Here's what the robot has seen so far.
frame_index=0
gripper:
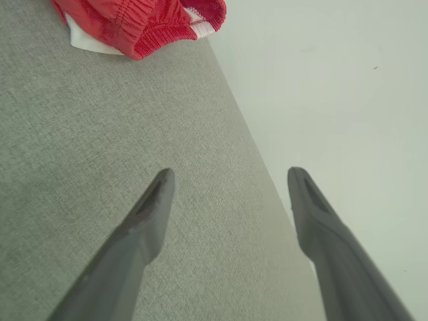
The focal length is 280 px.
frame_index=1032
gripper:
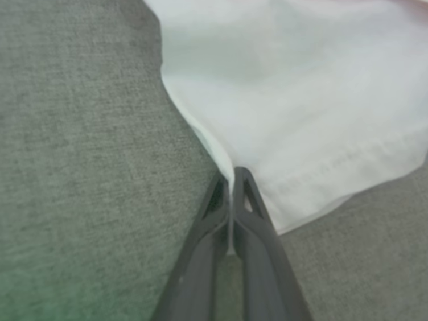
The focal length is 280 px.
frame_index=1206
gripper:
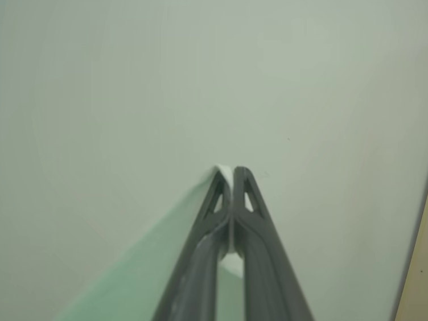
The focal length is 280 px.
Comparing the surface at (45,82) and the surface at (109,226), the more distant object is the surface at (109,226).
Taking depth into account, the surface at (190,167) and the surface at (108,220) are 17.4cm apart.
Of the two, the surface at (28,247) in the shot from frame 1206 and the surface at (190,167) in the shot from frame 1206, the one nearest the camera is the surface at (28,247) in the shot from frame 1206.
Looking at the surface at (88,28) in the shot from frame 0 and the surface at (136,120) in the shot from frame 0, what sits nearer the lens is the surface at (88,28) in the shot from frame 0.
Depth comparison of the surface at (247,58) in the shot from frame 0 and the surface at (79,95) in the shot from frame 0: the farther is the surface at (247,58) in the shot from frame 0.
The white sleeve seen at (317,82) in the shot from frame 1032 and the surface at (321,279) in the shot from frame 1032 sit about 7.8cm from each other.
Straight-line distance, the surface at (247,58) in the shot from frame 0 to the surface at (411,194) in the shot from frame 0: 51.3cm.
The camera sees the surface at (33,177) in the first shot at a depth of 14.2cm.
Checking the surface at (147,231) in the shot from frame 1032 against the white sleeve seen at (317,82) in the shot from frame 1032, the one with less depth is the surface at (147,231) in the shot from frame 1032.
